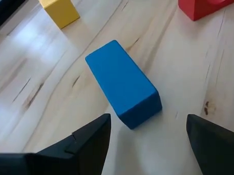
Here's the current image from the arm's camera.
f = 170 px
sideways alignment to the blue block near (123, 84) ... left by 17 mm
the blue block near (123, 84) distance along gripper axis ... 8 mm
